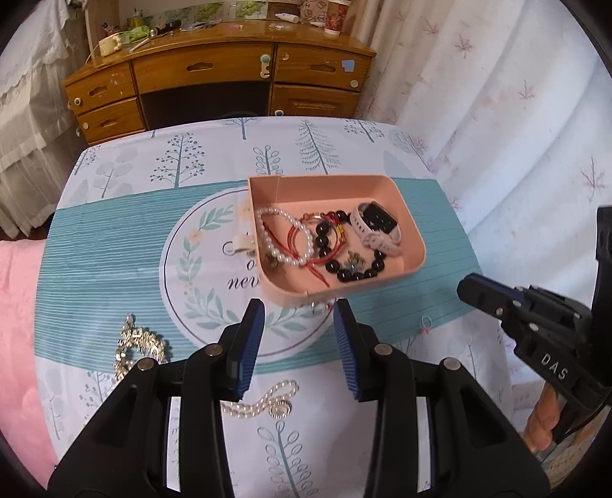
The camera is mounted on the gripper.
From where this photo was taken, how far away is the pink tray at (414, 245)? approx. 0.246 meters
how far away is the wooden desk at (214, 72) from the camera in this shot approx. 0.596 meters
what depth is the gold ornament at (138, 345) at approx. 0.176 meters
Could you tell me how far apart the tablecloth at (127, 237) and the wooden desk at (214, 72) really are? approx. 0.666 meters
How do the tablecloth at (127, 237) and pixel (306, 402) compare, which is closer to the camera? pixel (306, 402)
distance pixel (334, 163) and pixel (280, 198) approx. 0.115 meters
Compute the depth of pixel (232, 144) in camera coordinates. approx. 0.328 meters
